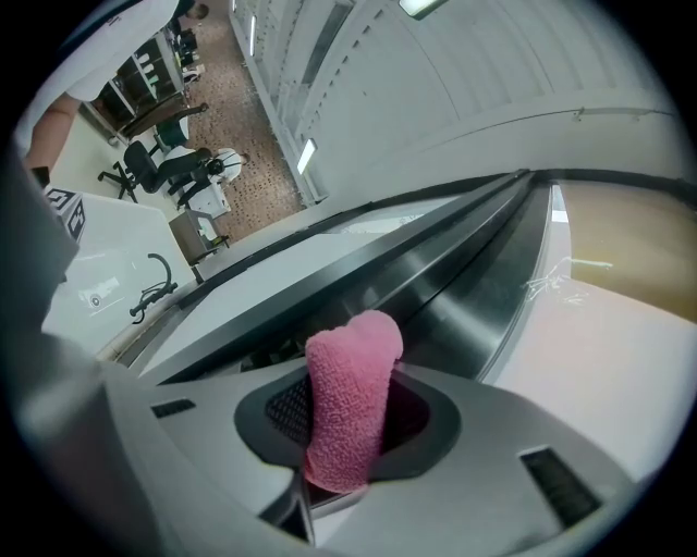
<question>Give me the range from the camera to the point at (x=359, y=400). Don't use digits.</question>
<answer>sixty-eight millimetres</answer>
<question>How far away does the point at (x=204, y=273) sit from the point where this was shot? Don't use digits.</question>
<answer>two thousand one hundred thirty-six millimetres</answer>
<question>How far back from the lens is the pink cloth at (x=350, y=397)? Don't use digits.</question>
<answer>sixty-eight millimetres</answer>
